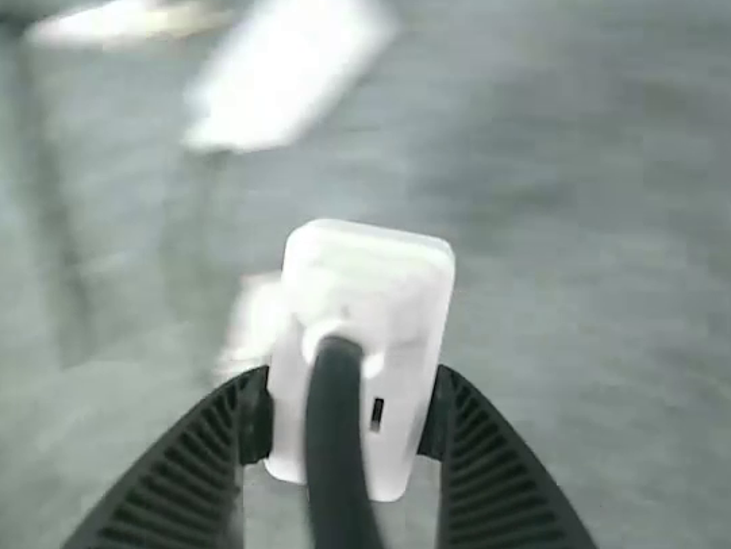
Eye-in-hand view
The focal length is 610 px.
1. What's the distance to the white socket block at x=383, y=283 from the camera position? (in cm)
11.1
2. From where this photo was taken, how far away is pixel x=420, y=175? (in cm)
20.7
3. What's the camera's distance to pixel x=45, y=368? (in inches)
8.8
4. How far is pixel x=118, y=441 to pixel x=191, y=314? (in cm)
5.6
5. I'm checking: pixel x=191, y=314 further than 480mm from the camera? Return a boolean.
False
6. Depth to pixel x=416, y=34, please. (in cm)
20.3
